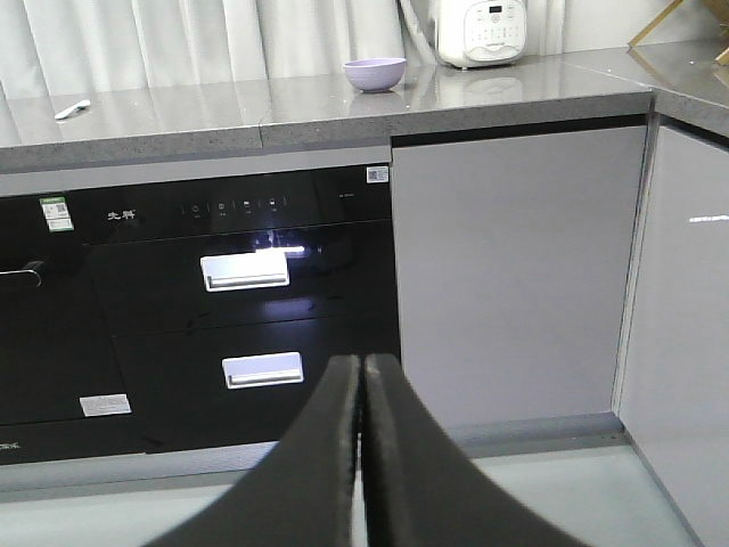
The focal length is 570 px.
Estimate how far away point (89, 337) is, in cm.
117.5
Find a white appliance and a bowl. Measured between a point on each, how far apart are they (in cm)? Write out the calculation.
White appliance: at (480, 33), depth: about 134.7 cm
Bowl: at (370, 74), depth: about 116.4 cm
Difference in the image plane: about 30.0 cm
Depth difference = 134.7 - 116.4 = 18.3 cm
Total distance = sqrt(difference in the image plane^2 + depth difference^2) = sqrt(30.0^2 + 18.3^2) = 35.1 cm
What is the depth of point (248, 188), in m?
1.054
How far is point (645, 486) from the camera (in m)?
1.244
